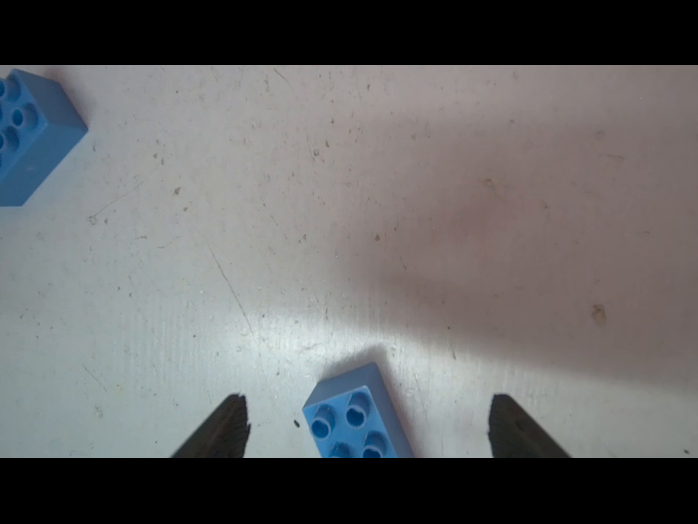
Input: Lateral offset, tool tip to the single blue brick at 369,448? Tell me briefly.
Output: 0.3 centimeters right, roughly.
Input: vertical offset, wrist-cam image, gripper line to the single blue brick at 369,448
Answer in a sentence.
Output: You need 4.5 centimeters down.
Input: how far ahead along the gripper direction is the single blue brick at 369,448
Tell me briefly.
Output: Estimated 1.7 centimeters.
